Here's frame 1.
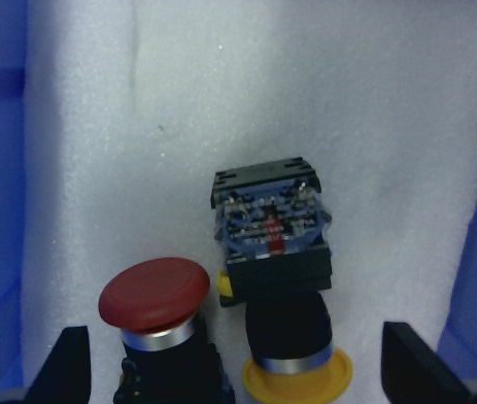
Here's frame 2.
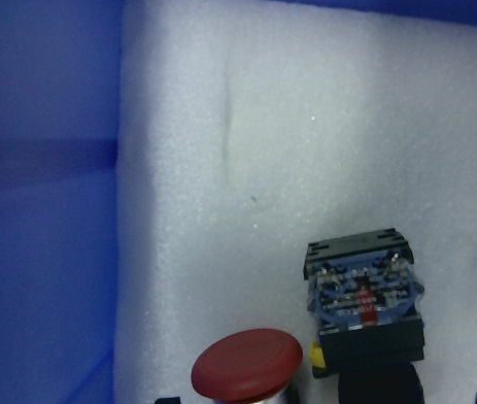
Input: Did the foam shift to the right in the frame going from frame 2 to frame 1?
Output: No
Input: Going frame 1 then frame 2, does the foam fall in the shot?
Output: Yes
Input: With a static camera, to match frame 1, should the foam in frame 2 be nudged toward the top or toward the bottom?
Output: Toward the top
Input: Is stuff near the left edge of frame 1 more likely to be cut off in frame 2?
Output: No
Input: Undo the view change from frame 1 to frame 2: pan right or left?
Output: Right
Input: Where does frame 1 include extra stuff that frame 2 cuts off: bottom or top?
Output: Bottom
